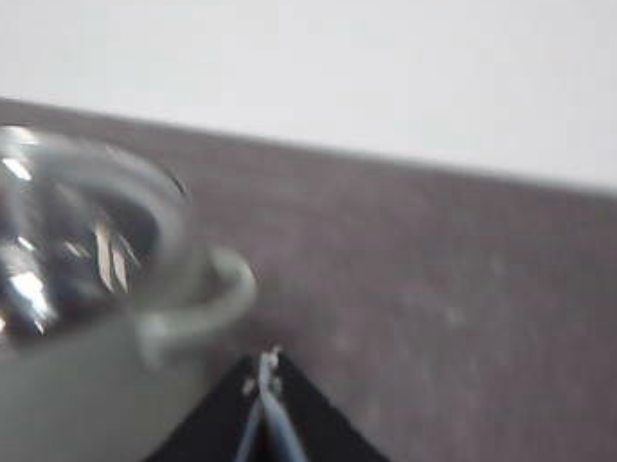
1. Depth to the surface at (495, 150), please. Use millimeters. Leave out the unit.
806
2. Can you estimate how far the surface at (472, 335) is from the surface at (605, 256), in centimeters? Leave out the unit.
17.1
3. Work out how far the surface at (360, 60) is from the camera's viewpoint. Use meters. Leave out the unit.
0.814
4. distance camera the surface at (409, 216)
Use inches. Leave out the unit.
28.3
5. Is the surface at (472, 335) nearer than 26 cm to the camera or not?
No.
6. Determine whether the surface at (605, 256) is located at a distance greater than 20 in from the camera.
Yes.
